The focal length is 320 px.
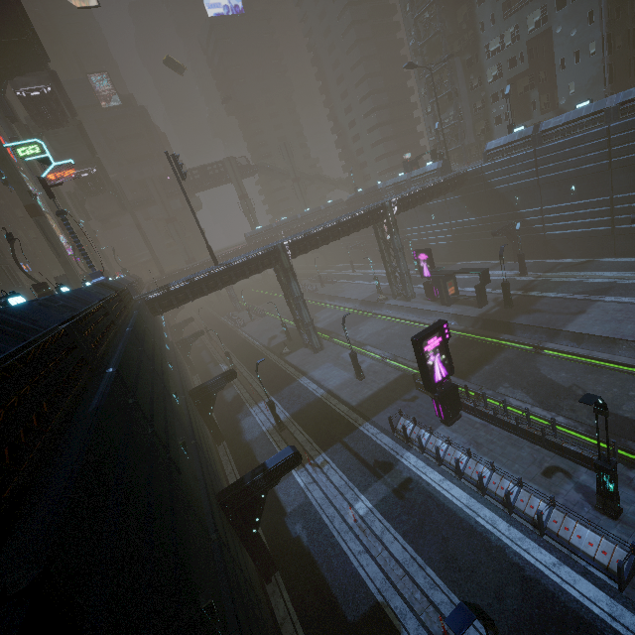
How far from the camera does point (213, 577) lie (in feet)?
25.8

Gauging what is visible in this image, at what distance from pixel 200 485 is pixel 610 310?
95.8 ft

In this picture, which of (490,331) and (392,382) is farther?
(490,331)

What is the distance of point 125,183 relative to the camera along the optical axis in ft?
241

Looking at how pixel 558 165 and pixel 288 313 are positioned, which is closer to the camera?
pixel 558 165

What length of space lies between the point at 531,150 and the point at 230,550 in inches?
1638

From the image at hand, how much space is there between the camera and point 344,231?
3319 centimetres

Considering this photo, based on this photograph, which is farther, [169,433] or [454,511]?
[454,511]

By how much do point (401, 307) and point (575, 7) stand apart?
38.5 meters

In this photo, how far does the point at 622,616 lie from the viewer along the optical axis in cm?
942

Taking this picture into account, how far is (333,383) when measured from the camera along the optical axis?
27.1 meters

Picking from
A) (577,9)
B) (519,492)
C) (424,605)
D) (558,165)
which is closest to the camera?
(424,605)

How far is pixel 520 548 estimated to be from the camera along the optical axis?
38.8 feet

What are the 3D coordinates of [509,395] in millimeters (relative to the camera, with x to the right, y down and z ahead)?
(12415, 5037, 20531)

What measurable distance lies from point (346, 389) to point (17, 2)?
44.7 meters

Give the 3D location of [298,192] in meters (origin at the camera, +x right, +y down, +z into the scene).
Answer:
(-4.71, -30.32, 77.31)

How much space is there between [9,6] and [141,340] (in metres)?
36.0

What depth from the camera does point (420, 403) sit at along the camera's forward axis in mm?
21078

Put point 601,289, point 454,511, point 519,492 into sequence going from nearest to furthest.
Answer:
point 519,492 → point 454,511 → point 601,289

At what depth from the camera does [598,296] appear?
25.6m

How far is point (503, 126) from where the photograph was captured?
154 feet

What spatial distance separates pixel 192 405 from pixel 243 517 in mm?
10959

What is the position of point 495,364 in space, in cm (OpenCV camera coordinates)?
(1338, 354, 2386)
